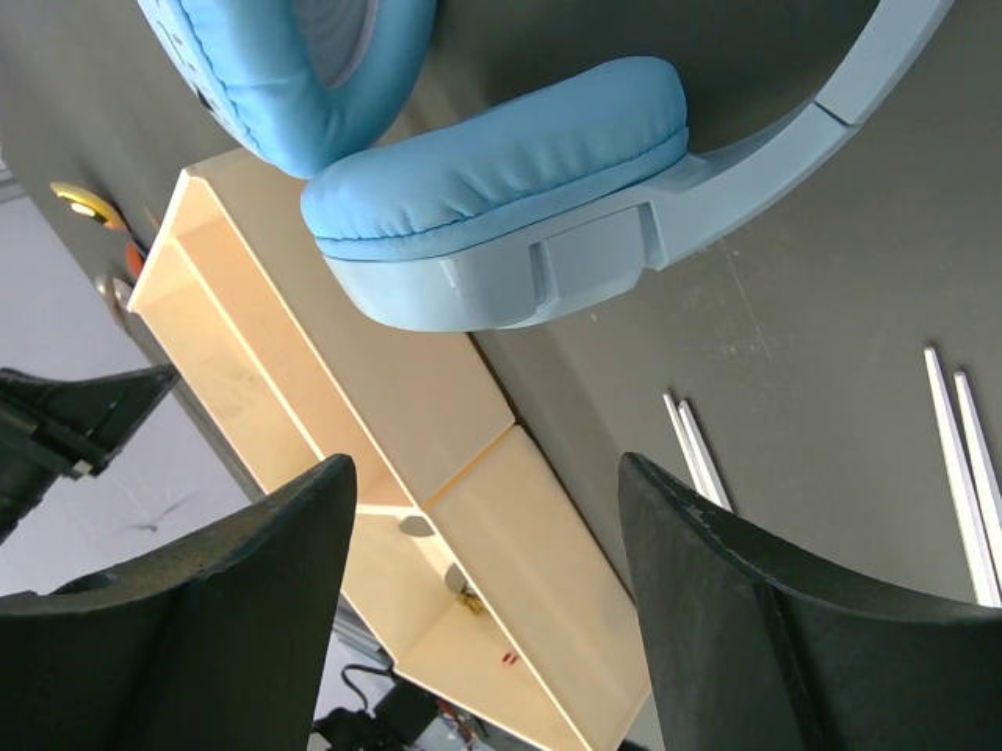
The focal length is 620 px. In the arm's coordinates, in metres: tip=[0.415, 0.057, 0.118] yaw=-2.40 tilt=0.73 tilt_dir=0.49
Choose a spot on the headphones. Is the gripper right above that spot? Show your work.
Headphones: pixel (520, 215)
Spot straight below the gripper: (686, 294)
Error right in the picture ≈ -0.006 m
Error up in the picture ≈ 0.056 m
Picture right, in the arm's axes = (cos(yaw), sin(yaw)) = (cos(-2.40), sin(-2.40)) = (-0.737, -0.675)
Picture up, in the arm's axes = (-sin(yaw), cos(yaw)) = (0.675, -0.737)
Move = error right × picture right + error up × picture up = -0.006 × (-0.737, -0.675) + 0.056 × (0.675, -0.737) = (0.042, -0.037) m
New position = tip + move = (0.415, 0.057) + (0.042, -0.037) = (0.457, 0.020) m
Distance to move = √(0.042² + (-0.037)²) = 0.056 m
Lined up (within 0.02 m)? 0.056 ≥ 0.02, so no
